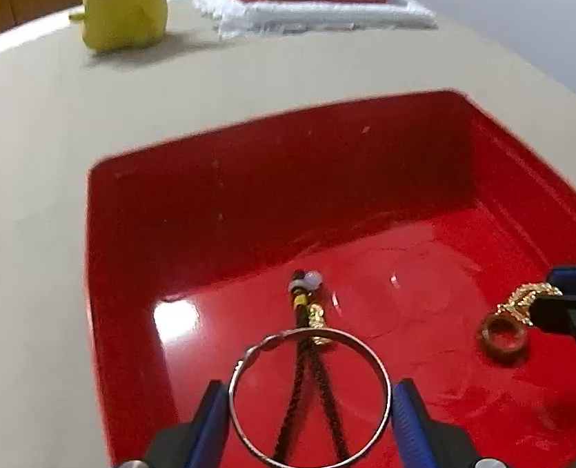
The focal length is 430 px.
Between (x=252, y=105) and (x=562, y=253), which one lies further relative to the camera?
(x=252, y=105)

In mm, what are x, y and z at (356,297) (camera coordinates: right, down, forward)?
(39, 36, 237)

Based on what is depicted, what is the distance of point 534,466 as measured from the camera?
15.9cm

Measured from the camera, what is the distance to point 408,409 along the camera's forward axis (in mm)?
98

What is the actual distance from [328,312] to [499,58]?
1.718 feet

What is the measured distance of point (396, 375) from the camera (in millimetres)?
201

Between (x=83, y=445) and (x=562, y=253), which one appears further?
(x=562, y=253)

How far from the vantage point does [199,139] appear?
240mm

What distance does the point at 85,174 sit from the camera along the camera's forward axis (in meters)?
0.328

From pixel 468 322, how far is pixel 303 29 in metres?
0.496

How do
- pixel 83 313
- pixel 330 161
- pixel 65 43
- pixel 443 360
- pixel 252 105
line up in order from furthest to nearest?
pixel 65 43
pixel 252 105
pixel 330 161
pixel 83 313
pixel 443 360

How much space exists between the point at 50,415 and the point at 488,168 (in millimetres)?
314

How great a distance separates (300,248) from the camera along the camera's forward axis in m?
0.264

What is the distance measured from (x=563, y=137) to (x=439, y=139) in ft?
0.685

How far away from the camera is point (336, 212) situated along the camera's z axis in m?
0.283

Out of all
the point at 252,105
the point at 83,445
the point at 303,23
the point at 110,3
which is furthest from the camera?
the point at 303,23

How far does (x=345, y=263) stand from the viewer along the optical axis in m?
0.255

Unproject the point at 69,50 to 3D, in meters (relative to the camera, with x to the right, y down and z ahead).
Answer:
(-0.359, -0.308, 0.584)

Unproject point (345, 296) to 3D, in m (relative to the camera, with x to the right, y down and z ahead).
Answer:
(0.033, 0.035, 0.237)

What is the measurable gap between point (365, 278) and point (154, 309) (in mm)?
125

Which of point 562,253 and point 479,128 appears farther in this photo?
point 479,128

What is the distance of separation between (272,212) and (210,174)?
50 millimetres

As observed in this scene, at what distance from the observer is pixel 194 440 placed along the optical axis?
0.277 feet
